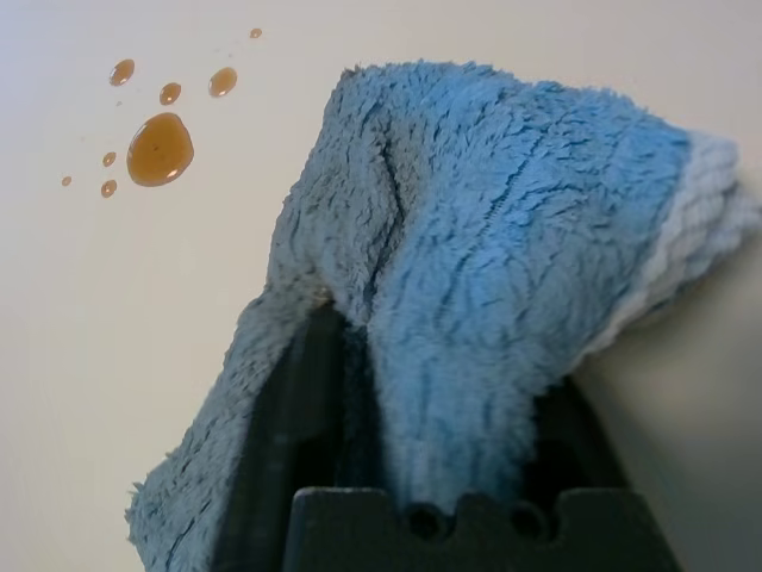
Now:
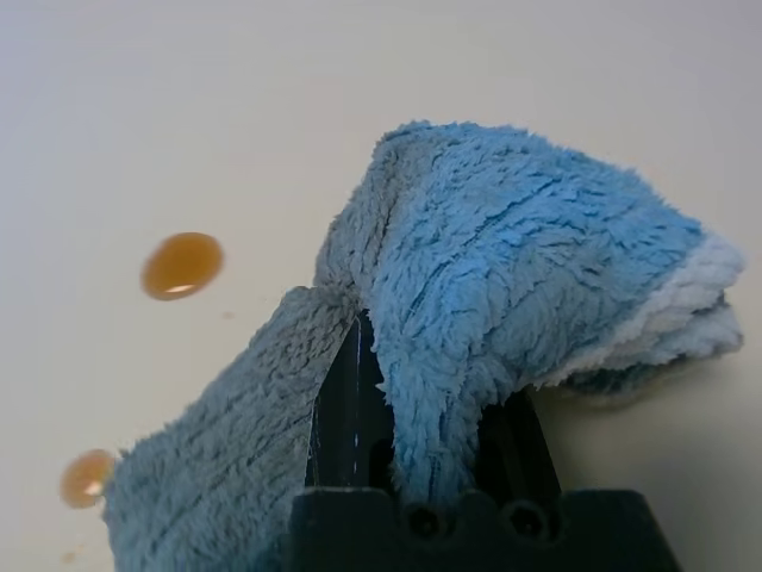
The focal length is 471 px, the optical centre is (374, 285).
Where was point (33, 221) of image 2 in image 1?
out of view
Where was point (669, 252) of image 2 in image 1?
moved
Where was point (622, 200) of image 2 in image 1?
moved
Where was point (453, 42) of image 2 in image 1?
out of view
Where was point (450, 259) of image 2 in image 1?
moved
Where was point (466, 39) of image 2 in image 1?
out of view
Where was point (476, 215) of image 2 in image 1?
moved
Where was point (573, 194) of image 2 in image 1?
moved
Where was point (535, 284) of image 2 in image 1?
moved
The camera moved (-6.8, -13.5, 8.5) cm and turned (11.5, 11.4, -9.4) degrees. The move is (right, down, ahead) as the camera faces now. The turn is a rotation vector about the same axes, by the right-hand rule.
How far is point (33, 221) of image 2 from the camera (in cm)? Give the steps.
Same point in image 1: out of view, so can't triangulate
Depth by eye: about 17.8 cm
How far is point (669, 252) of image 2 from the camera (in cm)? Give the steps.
Same point in image 1: it moved, so can't triangulate
Depth by eye: about 7.5 cm
